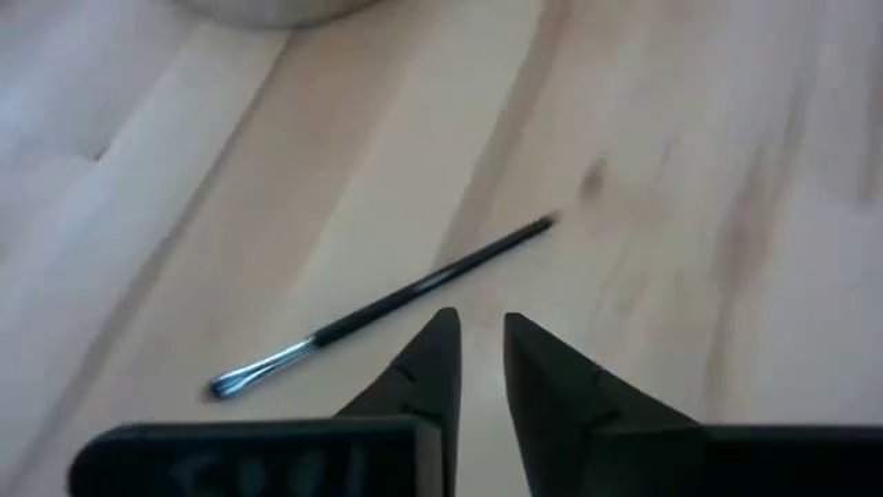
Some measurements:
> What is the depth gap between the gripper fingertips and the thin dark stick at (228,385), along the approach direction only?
2.1 cm.
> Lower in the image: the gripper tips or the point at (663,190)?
The gripper tips.
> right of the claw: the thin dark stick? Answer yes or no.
No.
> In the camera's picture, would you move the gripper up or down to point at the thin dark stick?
Down.
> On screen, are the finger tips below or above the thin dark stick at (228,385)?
Above.
